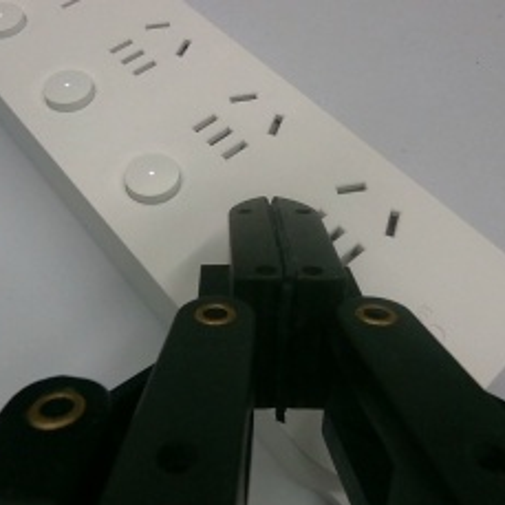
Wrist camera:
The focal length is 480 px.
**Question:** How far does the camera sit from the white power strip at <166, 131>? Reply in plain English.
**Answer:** Relative to the camera, the white power strip at <166, 131> sits at a depth of 13.3cm.

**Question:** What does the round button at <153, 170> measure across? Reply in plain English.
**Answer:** The round button at <153, 170> has a width of 1.4cm.

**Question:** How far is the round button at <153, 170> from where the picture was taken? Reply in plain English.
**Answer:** The camera depth at the round button at <153, 170> is 12.5cm.

